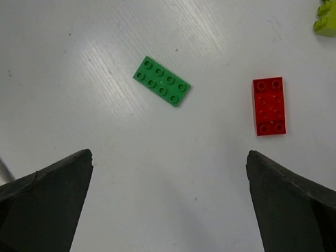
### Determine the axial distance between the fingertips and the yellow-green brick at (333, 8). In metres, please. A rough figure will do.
0.18 m

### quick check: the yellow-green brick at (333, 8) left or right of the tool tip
right

